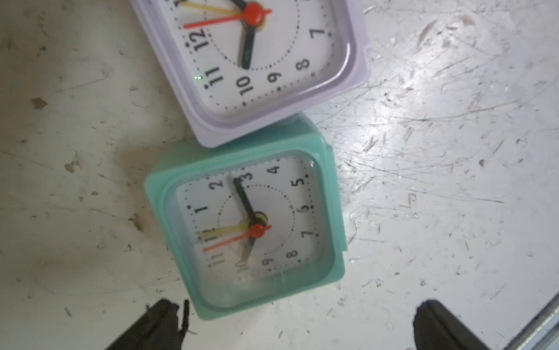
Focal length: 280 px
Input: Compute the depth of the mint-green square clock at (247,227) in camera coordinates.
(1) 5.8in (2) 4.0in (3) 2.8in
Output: (2) 4.0in
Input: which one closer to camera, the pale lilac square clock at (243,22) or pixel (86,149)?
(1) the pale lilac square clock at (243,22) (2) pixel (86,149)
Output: (1) the pale lilac square clock at (243,22)
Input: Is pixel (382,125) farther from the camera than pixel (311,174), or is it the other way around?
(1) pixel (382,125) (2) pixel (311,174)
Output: (1) pixel (382,125)
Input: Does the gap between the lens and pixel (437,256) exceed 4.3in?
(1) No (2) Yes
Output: (2) Yes
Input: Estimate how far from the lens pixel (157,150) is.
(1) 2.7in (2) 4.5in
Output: (2) 4.5in
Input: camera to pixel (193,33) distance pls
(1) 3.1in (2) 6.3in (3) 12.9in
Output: (1) 3.1in
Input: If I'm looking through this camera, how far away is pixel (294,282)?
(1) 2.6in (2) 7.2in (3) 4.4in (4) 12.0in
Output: (3) 4.4in
